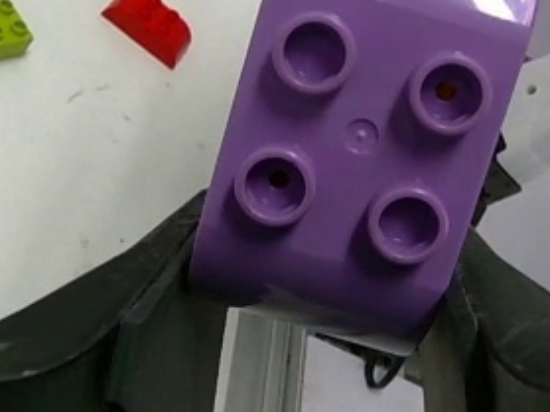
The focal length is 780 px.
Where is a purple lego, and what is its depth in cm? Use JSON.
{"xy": [397, 14], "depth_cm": 9.1}
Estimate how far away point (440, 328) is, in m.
0.101
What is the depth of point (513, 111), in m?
0.487
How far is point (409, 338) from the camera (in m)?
0.103
